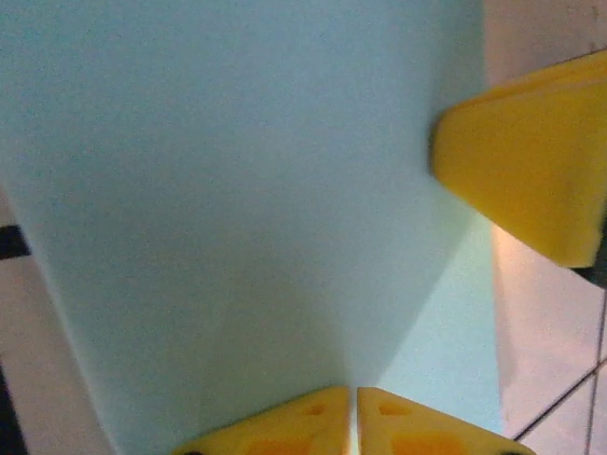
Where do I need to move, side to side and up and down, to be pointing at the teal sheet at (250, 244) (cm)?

1.7 centimetres left; 4.1 centimetres up

